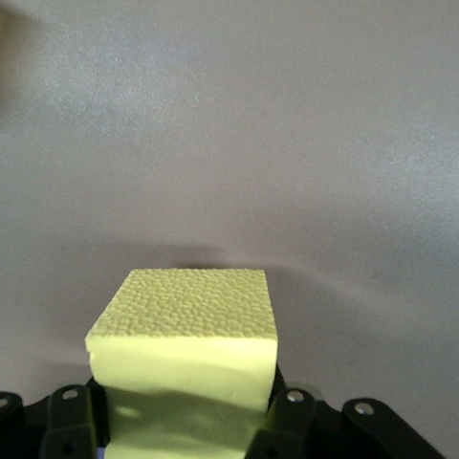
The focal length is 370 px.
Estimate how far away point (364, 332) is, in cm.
21.0
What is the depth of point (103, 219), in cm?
21.0
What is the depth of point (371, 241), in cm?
20.0
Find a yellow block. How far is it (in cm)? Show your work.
Pixel: (183, 343)
Opposite edges: (91, 364), (274, 364)
Span in the image = 274 - 91 = 183 px
Real span ≈ 5.9 cm
Depth = focal length * real span / span in the image = 370 * 5.9 / 183 = 11.9 cm
